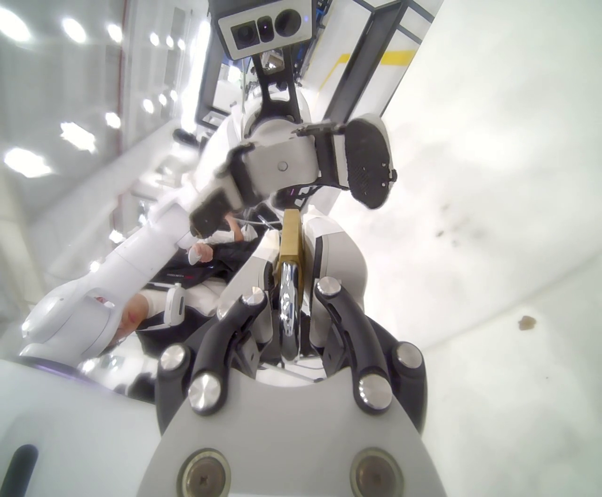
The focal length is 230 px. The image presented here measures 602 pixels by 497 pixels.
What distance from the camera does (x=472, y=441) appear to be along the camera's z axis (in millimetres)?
190

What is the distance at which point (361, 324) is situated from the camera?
73 millimetres

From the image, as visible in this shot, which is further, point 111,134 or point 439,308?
point 111,134

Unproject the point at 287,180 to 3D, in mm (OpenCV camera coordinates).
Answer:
(-8, -49, 191)

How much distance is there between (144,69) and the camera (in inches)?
157.27

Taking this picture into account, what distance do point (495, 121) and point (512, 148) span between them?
4.5 centimetres

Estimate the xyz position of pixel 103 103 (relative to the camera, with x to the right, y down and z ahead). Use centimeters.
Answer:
(-318.7, -223.4, 353.6)

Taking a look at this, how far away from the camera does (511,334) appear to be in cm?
18.7

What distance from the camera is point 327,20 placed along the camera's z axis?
3574 millimetres

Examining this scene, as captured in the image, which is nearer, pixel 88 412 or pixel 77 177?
pixel 88 412

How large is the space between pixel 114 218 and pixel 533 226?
5683 mm

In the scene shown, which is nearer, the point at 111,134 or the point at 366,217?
the point at 366,217

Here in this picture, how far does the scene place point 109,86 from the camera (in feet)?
11.546

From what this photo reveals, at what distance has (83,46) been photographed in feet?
9.387

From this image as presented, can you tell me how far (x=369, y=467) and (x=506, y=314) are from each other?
0.232 metres

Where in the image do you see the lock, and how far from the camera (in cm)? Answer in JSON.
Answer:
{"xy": [289, 234], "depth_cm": 10.2}

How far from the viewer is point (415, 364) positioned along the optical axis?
0.068m

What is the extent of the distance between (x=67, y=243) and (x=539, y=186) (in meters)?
5.137
